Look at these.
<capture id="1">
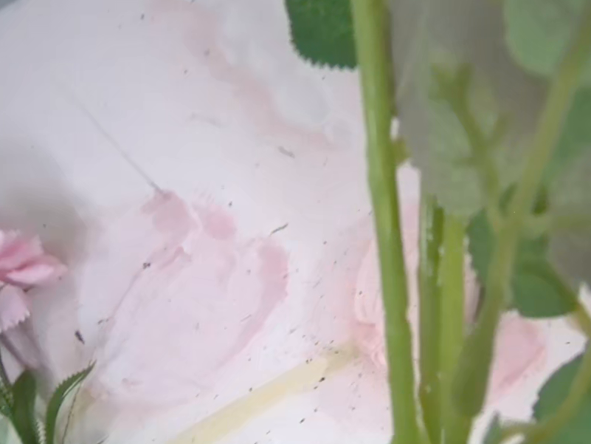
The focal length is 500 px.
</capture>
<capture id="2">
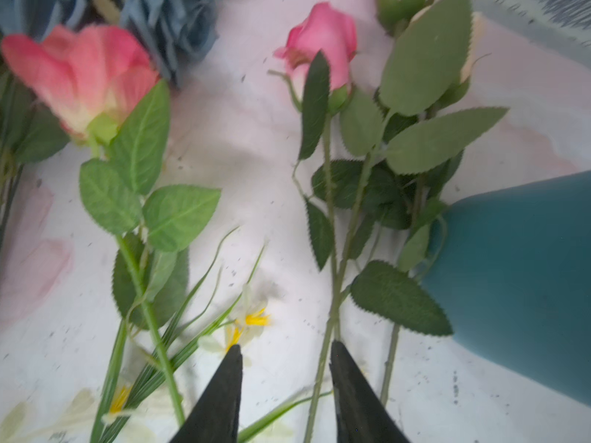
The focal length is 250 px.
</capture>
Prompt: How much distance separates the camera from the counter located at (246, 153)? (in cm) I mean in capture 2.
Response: It's about 18.3 cm away.

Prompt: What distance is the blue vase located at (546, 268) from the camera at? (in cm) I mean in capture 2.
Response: Estimated at 9.6 cm.

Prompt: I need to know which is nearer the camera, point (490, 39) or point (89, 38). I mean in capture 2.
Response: Point (89, 38) is nearer.

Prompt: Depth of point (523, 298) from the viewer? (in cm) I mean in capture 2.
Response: Close to 10.4 cm.

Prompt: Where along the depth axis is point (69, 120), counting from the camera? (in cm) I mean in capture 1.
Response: Maybe 27.8 cm.

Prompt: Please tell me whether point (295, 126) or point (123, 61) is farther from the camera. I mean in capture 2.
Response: Point (295, 126) sits farther back.

